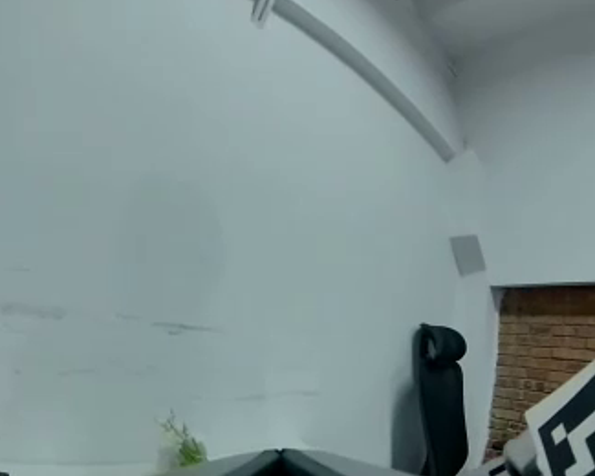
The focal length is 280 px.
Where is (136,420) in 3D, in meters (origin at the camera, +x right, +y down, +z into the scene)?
(-0.311, 0.328, 0.395)

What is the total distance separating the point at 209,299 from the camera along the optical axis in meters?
0.55

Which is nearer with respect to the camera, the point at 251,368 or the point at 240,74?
the point at 251,368

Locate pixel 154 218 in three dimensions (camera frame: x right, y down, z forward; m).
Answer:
(-0.281, -0.048, 0.524)

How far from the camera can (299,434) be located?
60.1 centimetres

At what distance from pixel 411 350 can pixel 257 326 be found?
27.85 inches

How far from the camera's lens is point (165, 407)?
1.429ft

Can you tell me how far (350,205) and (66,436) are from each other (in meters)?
0.93

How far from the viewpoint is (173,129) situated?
590mm

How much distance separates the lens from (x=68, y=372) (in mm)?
354

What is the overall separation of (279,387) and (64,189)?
62.8 cm

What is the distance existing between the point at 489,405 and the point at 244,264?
1.50m

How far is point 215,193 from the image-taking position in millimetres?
620

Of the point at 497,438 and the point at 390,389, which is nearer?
the point at 390,389

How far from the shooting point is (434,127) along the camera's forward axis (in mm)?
1369

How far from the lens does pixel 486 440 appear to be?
3.516 ft

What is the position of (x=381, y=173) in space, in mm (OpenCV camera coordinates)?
(314, -252, 1058)

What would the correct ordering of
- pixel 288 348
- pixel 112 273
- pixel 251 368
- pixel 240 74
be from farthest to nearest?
pixel 240 74 → pixel 288 348 → pixel 251 368 → pixel 112 273

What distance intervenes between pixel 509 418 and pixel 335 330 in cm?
123.5

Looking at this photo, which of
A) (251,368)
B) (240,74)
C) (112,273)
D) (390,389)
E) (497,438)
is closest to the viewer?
(112,273)

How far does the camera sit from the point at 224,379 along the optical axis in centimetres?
52.4

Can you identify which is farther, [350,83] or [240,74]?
[350,83]

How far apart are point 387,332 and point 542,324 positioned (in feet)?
3.22
